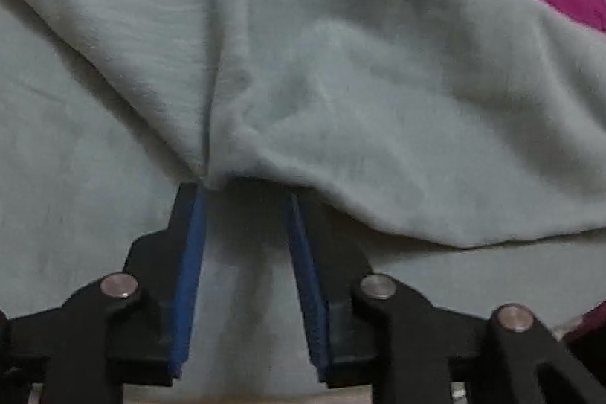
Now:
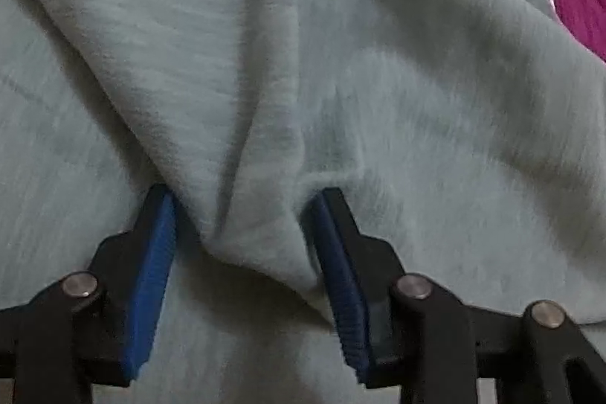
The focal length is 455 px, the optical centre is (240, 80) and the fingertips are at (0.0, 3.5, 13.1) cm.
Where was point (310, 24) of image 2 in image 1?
[262, 4]
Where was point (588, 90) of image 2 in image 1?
[523, 26]
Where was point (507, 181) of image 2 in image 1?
[463, 112]
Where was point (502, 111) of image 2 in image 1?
[446, 54]
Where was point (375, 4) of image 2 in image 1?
out of view
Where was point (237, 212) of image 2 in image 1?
[215, 143]
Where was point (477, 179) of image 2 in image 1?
[434, 112]
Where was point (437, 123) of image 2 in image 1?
[390, 71]
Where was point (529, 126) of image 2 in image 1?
[472, 63]
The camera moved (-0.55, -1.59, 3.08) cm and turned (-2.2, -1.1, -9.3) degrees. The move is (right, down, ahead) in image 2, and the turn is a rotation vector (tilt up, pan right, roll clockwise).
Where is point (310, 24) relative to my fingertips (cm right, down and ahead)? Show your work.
In image 1: (262, 4)
Lens distortion: small
With the camera's turn undone = (262, 4) rotated by (2.2, 1.1, 9.3) degrees = (284, -9)
Parallax in y = -9 - 24 = -33 px
Pixels from centre = -9 - 80 = -89 px
Depth = (focal length × move down - pixels from centre × move ahead) / parallax = (455 × (-1.59) - (-89) × 3.08) / (-33) = (-723.45 - (-274.12)) / (-33) = -449.33 / (-33) = 13.6 cm
Right of the camera = (x - centre x) × depth / focal length = (310 - 240) × 13.6 / 455 = 2.1 cm
Down from the camera = (y - centre y) × depth / focal length = (24 - 80) × 13.6 / 455 = -1.7 cm
From the fingertips = (right, down, depth) - fingertips = (2.1, -1.7, 13.6) - (0.0, 3.5, 13.1) = (2.1, -5.2, 0.5) cm
Between the fingers? no
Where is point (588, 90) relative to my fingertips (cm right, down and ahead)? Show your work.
In image 1: (523, 26)
Lens distortion: too large to triangulate
Depth ≈ 14.6 cm
Right of the camera ≈ 14.2 cm
Down from the camera ≈ 0.4 cm
From the fingertips = (right, down, depth) - fingertips = (14.2, 0.4, 14.6) - (0.0, 3.5, 13.1) = (14.2, -3.1, 1.5) cm
Between the fingers? no
